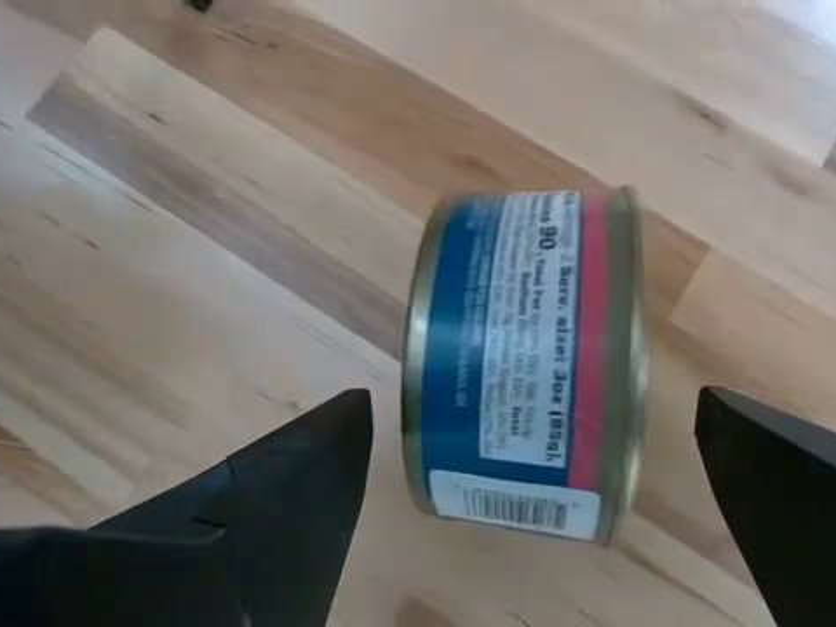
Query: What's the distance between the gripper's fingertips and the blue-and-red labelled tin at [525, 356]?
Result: about 1.3 centimeters
